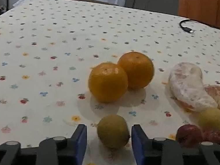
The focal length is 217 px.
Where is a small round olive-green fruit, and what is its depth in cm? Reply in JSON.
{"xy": [113, 131], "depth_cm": 15.7}
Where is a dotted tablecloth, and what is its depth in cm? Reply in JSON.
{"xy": [20, 70], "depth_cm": 22.9}
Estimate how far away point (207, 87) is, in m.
0.239
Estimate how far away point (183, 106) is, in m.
0.228
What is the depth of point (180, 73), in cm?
24.7
